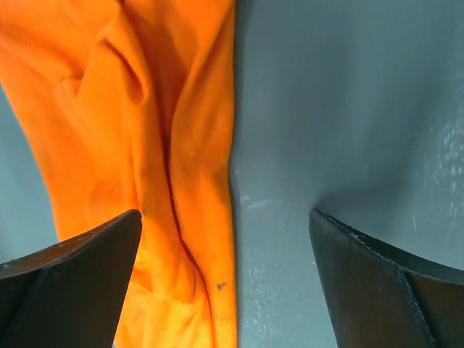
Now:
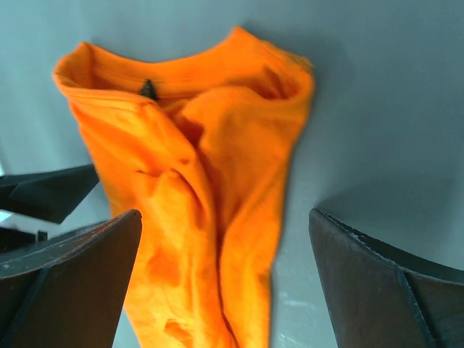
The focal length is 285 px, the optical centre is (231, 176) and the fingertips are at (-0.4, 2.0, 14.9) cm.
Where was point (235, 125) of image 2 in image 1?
out of view
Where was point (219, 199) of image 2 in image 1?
[156, 70]
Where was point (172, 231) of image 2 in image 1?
[107, 132]
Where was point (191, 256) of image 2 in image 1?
[132, 154]
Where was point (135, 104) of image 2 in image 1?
out of view
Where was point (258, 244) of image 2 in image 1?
[210, 134]
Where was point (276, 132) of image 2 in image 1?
out of view
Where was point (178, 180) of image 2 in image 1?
[103, 50]
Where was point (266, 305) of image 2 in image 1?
[228, 213]
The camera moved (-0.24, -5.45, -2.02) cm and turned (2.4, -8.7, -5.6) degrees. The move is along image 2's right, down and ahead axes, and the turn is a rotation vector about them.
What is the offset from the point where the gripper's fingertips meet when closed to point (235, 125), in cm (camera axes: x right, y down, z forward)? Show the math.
Match in image 1: out of view, so can't triangulate
Depth ≈ 13.0 cm
Right of the camera = (x - centre x) · depth / focal length = (235 - 231) · 13.0 / 285 = 0.2 cm
Down from the camera = (y - centre y) · depth / focal length = (125 - 176) · 13.0 / 285 = -2.3 cm
From the fingertips = (right, down, depth) - fingertips = (0.2, -2.3, 13.0) - (-0.4, 2.0, 14.9) = (0.6, -4.3, -1.9) cm
Would the fingertips close on that exact spot? no
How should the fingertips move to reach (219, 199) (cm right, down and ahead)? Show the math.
Match in image 1: (156, 70)
Lens distortion: small
With the camera's turn undone = (156, 70) rotated by (-2.4, 8.7, 5.6) degrees = (211, 81)
Disparity in y = 81 - 199 = -118 px
Pixels from centre = 81 - 176 = -95 px
Depth = (focal length · move down - pixels from centre · move ahead) / disparity = (285 · (-5.45) - (-95) · (-2.02)) / (-118) = (-1553.25 - 191.9) / (-118) = -1745.15 / (-118) = 14.8 cm
Right of the camera = (x - centre x) · depth / focal length = (219 - 231) · 14.8 / 285 = -0.6 cm
Down from the camera = (y - centre y) · depth / focal length = (199 - 176) · 14.8 / 285 = 1.2 cm
From the fingertips = (right, down, depth) - fingertips = (-0.6, 1.2, 14.8) - (-0.4, 2.0, 14.9) = (-0.2, -0.8, -0.1) cm
Would the fingertips close on that exact spot? yes
